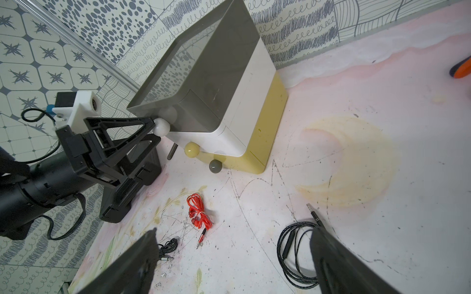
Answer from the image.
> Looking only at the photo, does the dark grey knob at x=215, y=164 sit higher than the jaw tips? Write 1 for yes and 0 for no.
1
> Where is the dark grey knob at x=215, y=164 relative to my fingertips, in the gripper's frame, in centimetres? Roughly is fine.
left: 4 cm, down: 11 cm and forward: 24 cm
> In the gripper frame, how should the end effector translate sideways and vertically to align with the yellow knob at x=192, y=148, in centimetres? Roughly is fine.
left: 8 cm and down: 6 cm
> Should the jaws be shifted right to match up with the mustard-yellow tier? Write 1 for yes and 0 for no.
1
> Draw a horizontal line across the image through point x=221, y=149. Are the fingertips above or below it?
below
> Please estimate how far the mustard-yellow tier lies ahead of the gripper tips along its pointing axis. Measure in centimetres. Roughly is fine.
19 cm
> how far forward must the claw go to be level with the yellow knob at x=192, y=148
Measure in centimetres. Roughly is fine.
21 cm
